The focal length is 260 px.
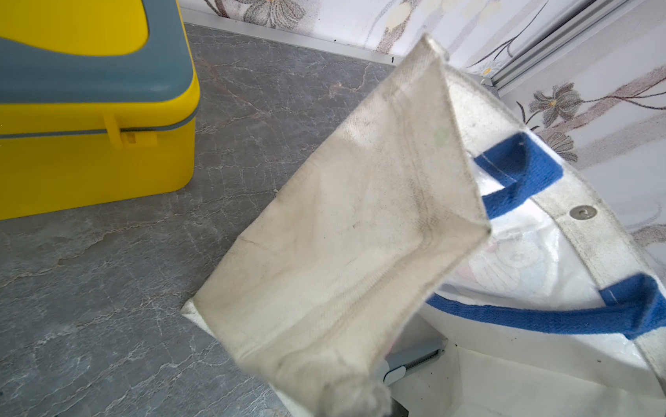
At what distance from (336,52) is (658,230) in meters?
0.680

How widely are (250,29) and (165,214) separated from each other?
0.715ft

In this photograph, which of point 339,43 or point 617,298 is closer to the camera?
point 617,298

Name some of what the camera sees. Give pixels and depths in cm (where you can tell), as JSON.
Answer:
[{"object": "canvas", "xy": [353, 230]}, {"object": "yellow box", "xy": [67, 87], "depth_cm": 12.1}]

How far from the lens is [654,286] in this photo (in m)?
0.133

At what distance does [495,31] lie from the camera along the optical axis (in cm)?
51.1

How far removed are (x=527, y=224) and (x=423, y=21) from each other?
427 mm

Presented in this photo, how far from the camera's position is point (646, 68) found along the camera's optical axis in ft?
1.461

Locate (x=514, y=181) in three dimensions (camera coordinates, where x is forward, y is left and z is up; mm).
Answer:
(123, -89, 12)

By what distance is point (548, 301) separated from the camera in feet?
0.510

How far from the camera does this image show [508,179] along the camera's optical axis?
0.407 ft

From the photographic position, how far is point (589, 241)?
0.144m

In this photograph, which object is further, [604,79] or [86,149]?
[604,79]

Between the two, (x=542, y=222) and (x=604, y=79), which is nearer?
(x=542, y=222)

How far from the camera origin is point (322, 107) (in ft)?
1.100

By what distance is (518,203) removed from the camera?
0.401 feet

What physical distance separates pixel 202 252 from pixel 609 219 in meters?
0.295

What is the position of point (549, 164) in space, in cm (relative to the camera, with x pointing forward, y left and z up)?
(11.6, -10.1, 1.9)
